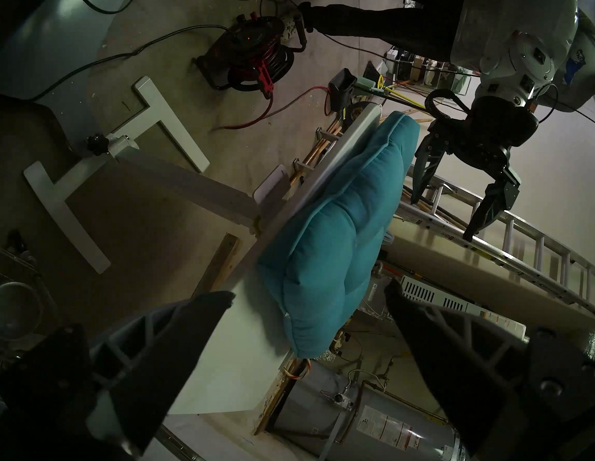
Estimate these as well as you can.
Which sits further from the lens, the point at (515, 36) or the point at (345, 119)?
The point at (345, 119)
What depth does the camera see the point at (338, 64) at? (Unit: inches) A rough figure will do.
75 inches
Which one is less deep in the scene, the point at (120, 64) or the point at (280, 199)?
The point at (280, 199)
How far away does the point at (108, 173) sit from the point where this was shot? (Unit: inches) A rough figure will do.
31 inches
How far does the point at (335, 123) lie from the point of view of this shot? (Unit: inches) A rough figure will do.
88 inches
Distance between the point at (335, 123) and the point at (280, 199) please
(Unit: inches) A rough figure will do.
82 inches
